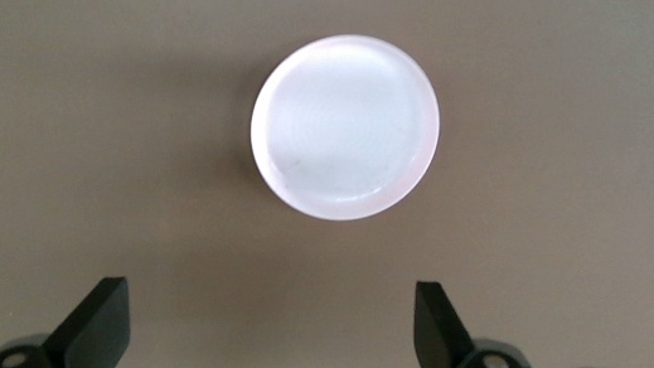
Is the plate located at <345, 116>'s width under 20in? Yes.
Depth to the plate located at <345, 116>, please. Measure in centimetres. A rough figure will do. That's 49cm.
